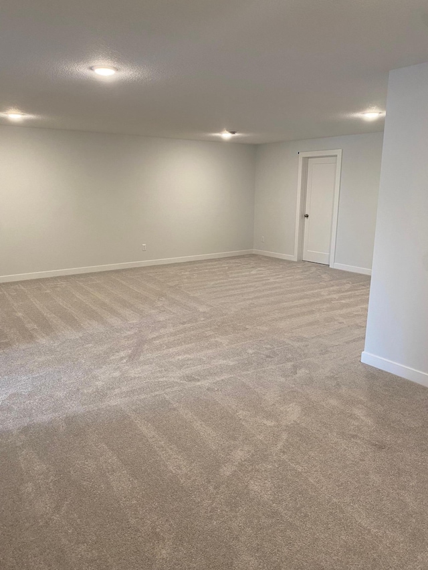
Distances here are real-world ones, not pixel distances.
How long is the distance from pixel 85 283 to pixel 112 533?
4.96 metres

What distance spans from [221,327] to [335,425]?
78.1 inches

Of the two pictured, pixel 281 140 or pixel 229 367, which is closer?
pixel 229 367

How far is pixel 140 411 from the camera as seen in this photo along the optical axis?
284 centimetres

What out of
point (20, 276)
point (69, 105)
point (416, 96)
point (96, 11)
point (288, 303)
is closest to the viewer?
point (96, 11)

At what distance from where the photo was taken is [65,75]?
3346 millimetres

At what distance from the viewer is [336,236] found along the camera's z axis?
25.0 ft

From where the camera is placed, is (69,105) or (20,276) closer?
(69,105)

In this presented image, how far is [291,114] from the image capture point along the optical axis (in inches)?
201

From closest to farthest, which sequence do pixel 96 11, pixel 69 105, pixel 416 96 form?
pixel 96 11, pixel 416 96, pixel 69 105

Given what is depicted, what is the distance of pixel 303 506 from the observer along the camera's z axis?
1995mm

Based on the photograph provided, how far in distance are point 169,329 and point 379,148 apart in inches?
185

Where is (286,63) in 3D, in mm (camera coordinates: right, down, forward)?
(513, -1566, 3016)

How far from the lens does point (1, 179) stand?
6180 mm

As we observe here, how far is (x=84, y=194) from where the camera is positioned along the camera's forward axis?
6949 mm

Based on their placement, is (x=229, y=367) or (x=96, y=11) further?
(x=229, y=367)

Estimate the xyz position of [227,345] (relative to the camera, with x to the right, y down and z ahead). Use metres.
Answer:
(0.12, 0.57, 4.02)

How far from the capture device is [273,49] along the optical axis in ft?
8.87

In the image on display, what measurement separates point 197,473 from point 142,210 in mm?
5978

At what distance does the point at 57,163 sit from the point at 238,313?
386cm

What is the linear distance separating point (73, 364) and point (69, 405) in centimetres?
71

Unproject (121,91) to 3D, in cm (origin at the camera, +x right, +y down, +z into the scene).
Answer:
(-84, -176, 387)

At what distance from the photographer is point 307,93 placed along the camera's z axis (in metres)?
3.94
